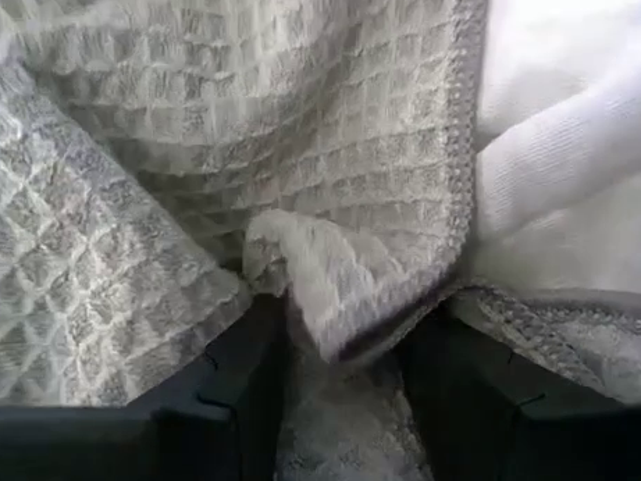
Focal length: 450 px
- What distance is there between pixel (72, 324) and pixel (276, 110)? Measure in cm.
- About 6.6 cm
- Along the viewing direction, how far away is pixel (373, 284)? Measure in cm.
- About 8.4 cm
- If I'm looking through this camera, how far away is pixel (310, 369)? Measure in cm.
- About 9.1 cm
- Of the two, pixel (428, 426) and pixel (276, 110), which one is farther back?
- Pixel (276, 110)
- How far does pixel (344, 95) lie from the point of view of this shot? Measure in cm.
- About 10.8 cm
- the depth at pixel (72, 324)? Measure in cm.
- About 9.0 cm
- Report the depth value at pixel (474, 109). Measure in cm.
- About 9.2 cm
